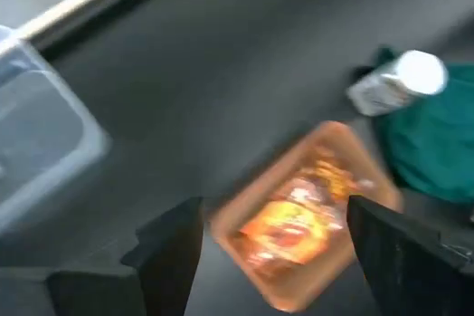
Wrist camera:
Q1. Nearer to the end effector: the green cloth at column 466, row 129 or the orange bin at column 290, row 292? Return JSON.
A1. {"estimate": "orange bin"}

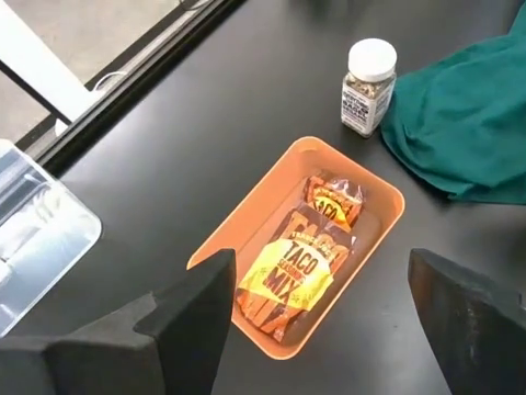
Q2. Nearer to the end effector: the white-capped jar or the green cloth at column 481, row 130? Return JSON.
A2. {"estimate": "white-capped jar"}

